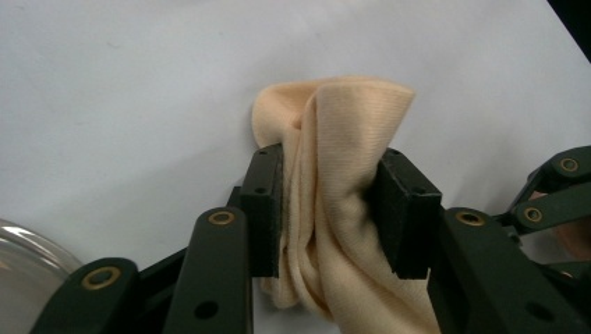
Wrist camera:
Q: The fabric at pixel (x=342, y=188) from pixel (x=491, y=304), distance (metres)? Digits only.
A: 0.046
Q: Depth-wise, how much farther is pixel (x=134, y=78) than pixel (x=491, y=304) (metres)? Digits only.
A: 0.053
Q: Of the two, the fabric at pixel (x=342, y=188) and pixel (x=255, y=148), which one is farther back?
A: pixel (x=255, y=148)
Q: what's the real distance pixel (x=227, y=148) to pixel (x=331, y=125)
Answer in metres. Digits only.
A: 0.041
